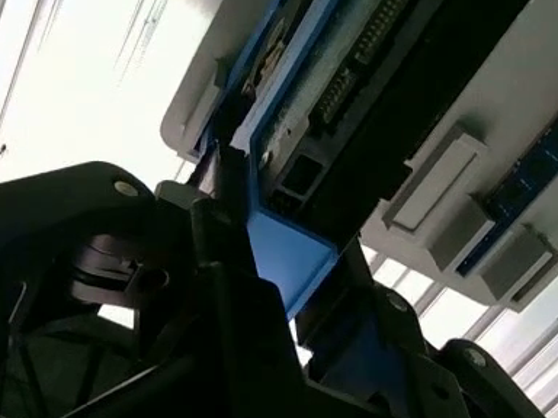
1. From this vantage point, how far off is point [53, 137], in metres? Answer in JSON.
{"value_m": 0.273}
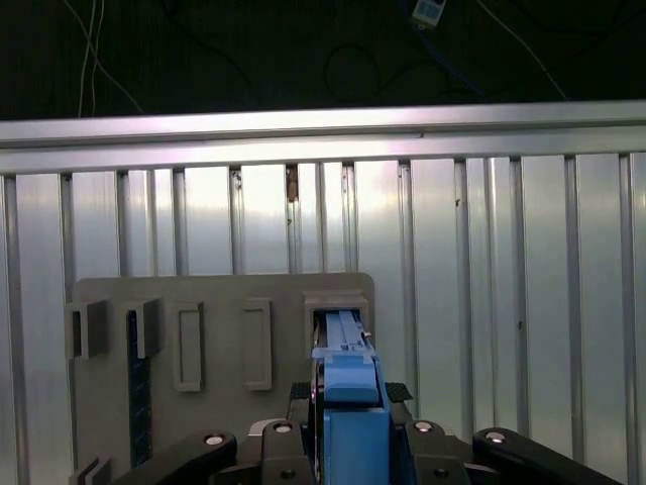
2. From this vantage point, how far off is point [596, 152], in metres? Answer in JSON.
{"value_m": 0.284}
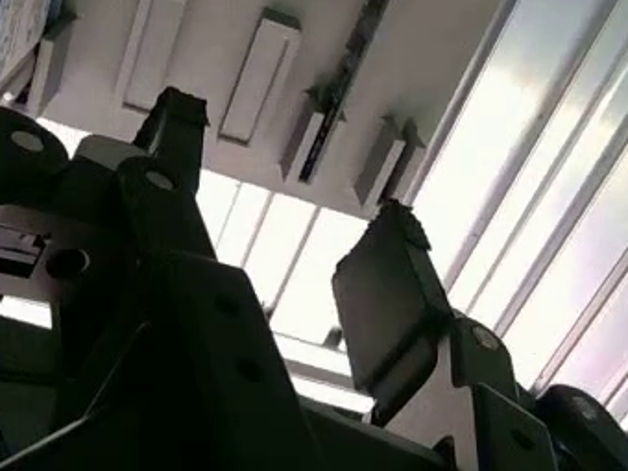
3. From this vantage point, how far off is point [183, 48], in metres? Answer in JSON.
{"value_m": 0.298}
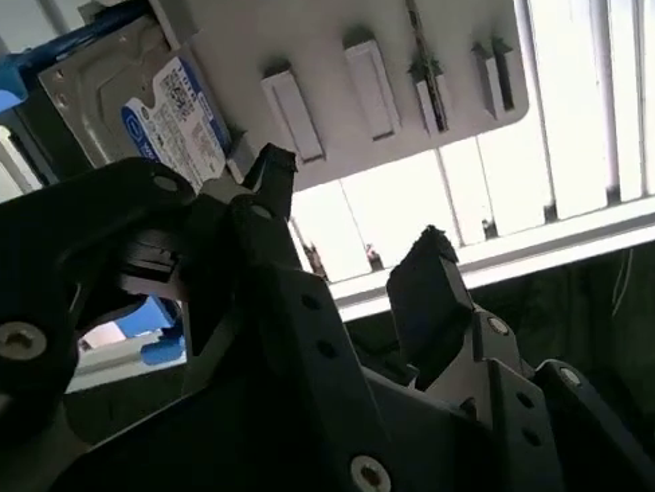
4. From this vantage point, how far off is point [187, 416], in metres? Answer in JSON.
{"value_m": 0.070}
